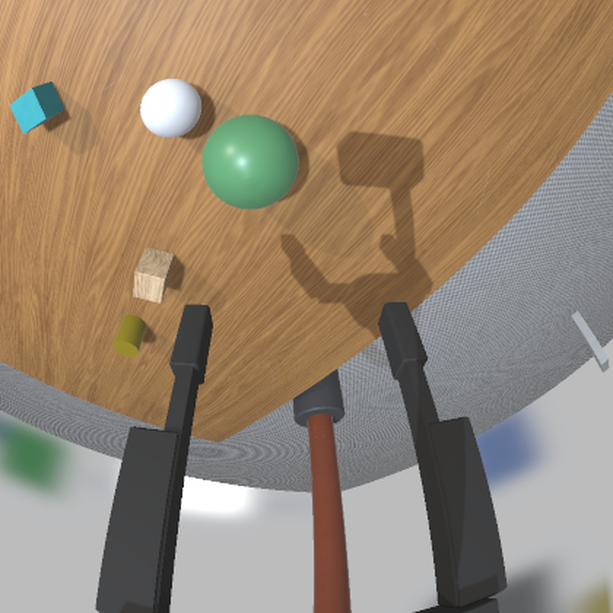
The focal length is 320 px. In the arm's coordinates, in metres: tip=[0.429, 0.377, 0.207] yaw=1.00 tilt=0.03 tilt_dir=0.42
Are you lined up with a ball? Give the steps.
Ball: pixel (250, 162)
Going straight down, the gripper lands at: (283, 196)
Gap right in the picture ~ -0.021 m
Gap up in the picture ~ 0.032 m
Picture right, in the arm's axes = (cos(yaw), sin(yaw)) = (cos(1.00), sin(1.00)) = (0.540, 0.841)
Picture up, in the arm's axes = (-sin(yaw), cos(yaw)) = (-0.841, 0.540)
Move = gap right * picture right + gap up * picture up = -0.021 * (0.540, 0.841) + 0.032 * (-0.841, 0.540) = (-0.038, 0.000) m
New position = tip + move = (0.429, 0.377) + (-0.038, 0.000) = (0.391, 0.377) m
Distance to move = sqrt((-0.038)**2 + 0.000**2) = 0.038 m
Lined up (within 0.02 m)? 0.038 >= 0.02, so no
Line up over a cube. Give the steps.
Cube: pixel (37, 107)
Going straight down, the gripper lands at: (283, 196)
Gap right in the picture ~ -0.182 m
Gap up in the picture ~ 0.086 m
Picture right, in the arm's axes = (cos(yaw), sin(yaw)) = (cos(1.00), sin(1.00)) = (0.540, 0.841)
Picture up, in the arm's axes = (-sin(yaw), cos(yaw)) = (-0.841, 0.540)
Move = gap right * picture right + gap up * picture up = -0.182 * (0.540, 0.841) + 0.086 * (-0.841, 0.540) = (-0.171, -0.107) m
New position = tip + move = (0.429, 0.377) + (-0.171, -0.107) = (0.258, 0.270) m
Distance to move = sqrt((-0.171)**2 + (-0.107)**2) = 0.202 m
Lined up before the move (within 0.02 m)? 0.202 >= 0.02, so no
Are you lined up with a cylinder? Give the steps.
Cylinder: pixel (130, 336)
Going straight down, the gripper lands at: (283, 196)
Gap right in the picture ~ -0.171 m
Gap up in the picture ~ -0.172 m
Picture right, in the arm's axes = (cos(yaw), sin(yaw)) = (cos(1.00), sin(1.00)) = (0.540, 0.841)
Picture up, in the arm's axes = (-sin(yaw), cos(yaw)) = (-0.841, 0.540)
Move = gap right * picture right + gap up * picture up = -0.171 * (0.540, 0.841) + (-0.172) * (-0.841, 0.540) = (0.052, -0.237) m
New position = tip + move = (0.429, 0.377) + (0.052, -0.237) = (0.481, 0.140) m
Distance to move = sqrt(0.052**2 + (-0.237)**2) = 0.243 m
Lined up (within 0.02 m)? 0.243 >= 0.02, so no
